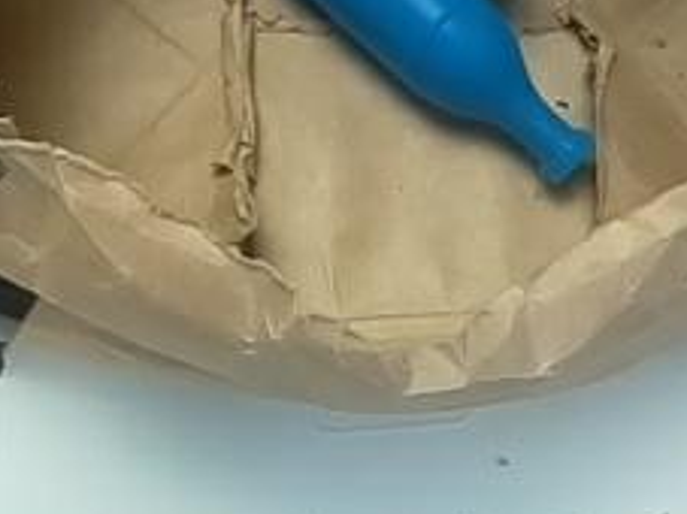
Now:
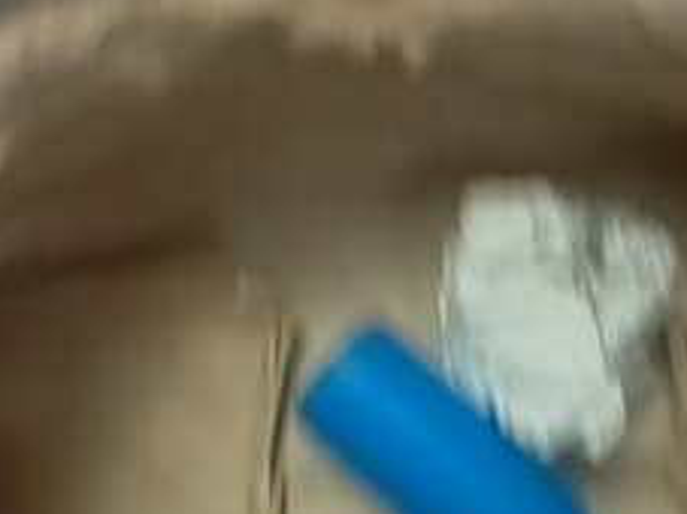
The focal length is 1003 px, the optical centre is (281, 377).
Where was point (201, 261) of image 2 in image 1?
out of view
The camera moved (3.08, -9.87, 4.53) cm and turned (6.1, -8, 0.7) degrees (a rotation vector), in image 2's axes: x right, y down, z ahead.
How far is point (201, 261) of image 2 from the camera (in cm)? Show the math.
Match in image 1: out of view, so can't triangulate
Depth by eye ≈ 26.0 cm
